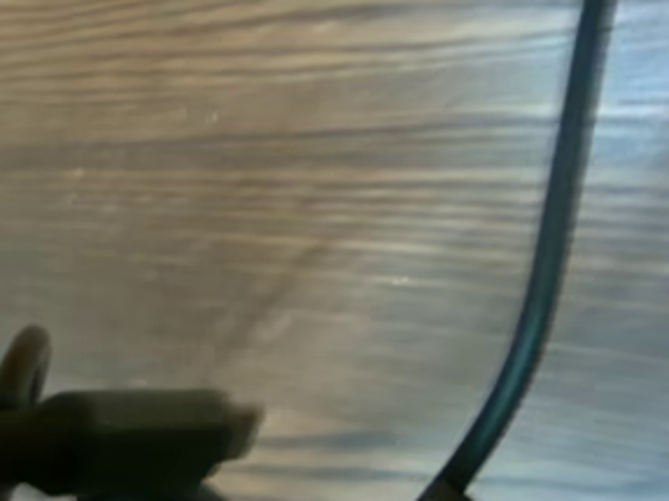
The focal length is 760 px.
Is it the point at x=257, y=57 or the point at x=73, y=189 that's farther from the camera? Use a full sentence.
Comparing the point at x=73, y=189 and the point at x=257, y=57, the more distant object is the point at x=73, y=189.

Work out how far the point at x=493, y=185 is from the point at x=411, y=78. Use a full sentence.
The vector from the point at x=493, y=185 to the point at x=411, y=78 has a length of 4 cm.

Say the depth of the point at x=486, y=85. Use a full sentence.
The point at x=486, y=85 is at a depth of 21 cm.

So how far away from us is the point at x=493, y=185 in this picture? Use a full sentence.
In camera coordinates, the point at x=493, y=185 has a depth of 21 cm.

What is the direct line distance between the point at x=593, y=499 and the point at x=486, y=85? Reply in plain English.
Straight-line distance, the point at x=593, y=499 to the point at x=486, y=85: 11 cm.

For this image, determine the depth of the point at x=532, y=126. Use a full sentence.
The z-distance from the camera to the point at x=532, y=126 is 20 cm.

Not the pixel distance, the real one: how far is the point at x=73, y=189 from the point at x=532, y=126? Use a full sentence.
Between the point at x=73, y=189 and the point at x=532, y=126, the distance is 16 cm.

